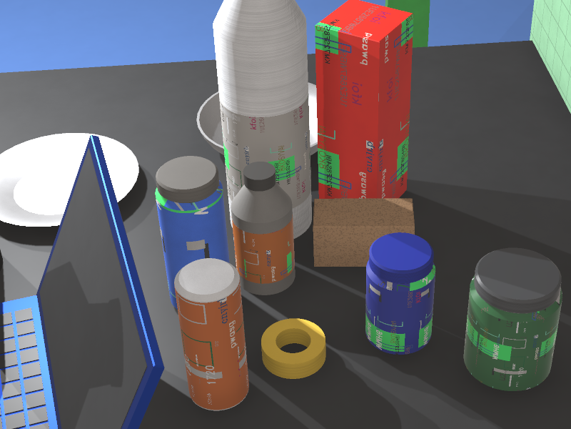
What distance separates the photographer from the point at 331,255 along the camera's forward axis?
1029 millimetres

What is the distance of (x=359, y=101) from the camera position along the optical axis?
3.334 feet

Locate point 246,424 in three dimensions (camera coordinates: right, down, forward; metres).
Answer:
(-0.033, 0.179, 0.878)

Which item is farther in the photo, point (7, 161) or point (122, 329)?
point (7, 161)

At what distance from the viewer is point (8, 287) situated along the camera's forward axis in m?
1.033

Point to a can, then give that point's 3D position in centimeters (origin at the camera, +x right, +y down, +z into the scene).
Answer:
[213,333], at (-5.9, 9.6, 83.1)

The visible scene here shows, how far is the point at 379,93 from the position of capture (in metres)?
0.999

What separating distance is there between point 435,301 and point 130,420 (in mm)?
382

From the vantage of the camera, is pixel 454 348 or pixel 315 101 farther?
pixel 315 101

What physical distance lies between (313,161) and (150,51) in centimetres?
198.5

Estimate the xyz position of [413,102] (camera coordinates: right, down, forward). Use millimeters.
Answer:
(160, -140, 1285)

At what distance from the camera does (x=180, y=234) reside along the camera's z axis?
92.2 centimetres

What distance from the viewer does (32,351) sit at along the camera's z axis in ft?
3.085

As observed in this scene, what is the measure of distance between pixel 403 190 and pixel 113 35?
7.256 ft

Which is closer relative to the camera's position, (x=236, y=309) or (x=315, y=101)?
(x=236, y=309)

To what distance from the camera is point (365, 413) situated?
882mm

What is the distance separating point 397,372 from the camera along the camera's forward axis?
36.18 inches

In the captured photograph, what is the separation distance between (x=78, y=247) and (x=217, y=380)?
0.168 m
